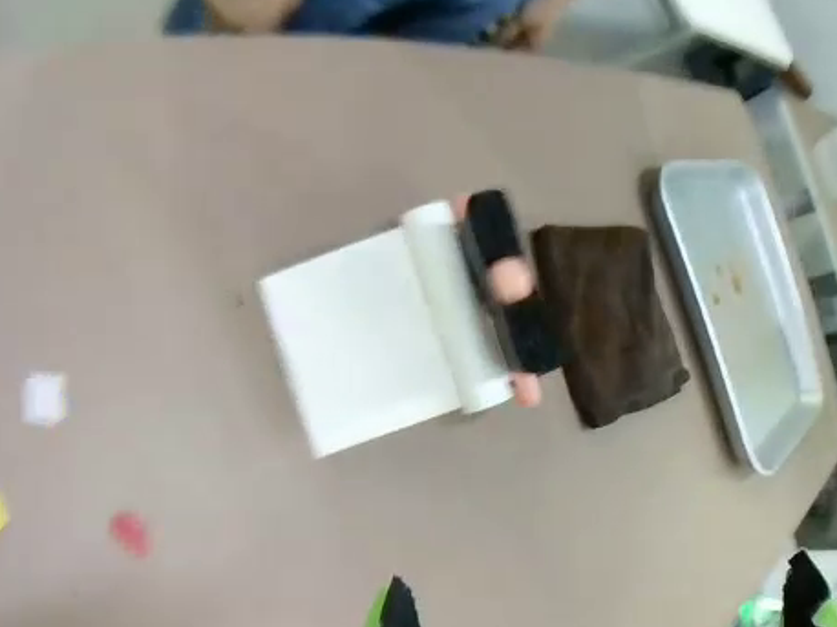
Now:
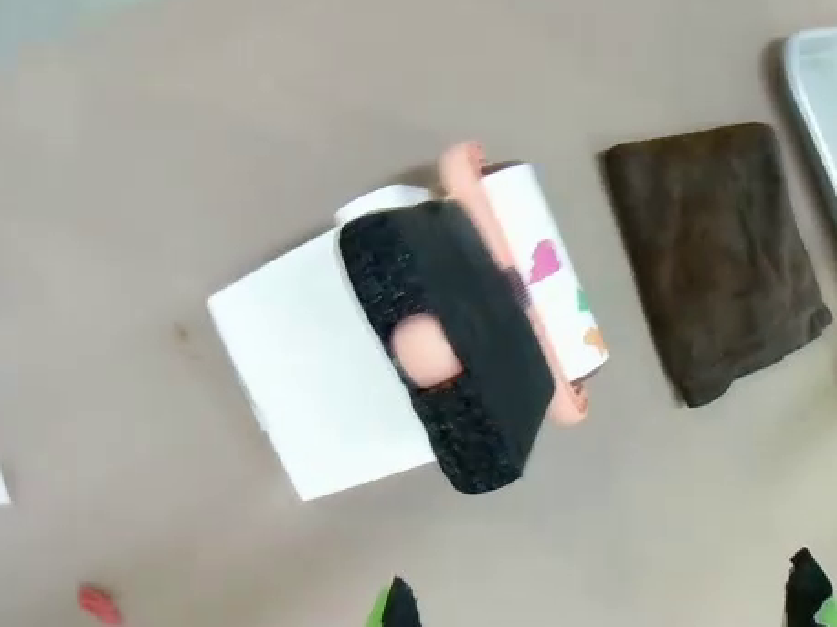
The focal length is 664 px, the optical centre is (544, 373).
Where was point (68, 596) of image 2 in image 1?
[103, 517]
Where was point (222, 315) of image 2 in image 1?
[273, 293]
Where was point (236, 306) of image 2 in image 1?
[288, 287]
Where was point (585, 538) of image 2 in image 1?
[520, 524]
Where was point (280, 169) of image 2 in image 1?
[317, 195]
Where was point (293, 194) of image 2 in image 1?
[325, 217]
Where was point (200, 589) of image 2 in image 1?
[226, 524]
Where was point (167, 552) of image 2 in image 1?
[202, 486]
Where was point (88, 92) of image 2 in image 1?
[177, 95]
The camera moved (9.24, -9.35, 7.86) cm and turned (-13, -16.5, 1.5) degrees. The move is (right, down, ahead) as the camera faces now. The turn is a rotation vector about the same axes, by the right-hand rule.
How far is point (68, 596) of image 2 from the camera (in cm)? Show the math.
Same point in image 1: (103, 517)
Lens distortion: too large to triangulate
Depth by eye ≈ 23.0 cm
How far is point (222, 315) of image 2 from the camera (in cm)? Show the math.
Same point in image 1: (273, 293)
Lens distortion: too large to triangulate
Depth by eye ≈ 26.8 cm
